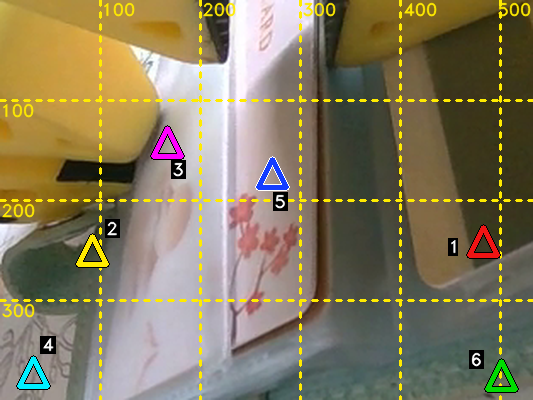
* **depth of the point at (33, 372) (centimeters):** 15.8
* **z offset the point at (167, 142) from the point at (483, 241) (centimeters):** 6.2
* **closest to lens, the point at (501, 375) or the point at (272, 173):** point at (501, 375)
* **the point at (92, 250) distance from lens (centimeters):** 14.6
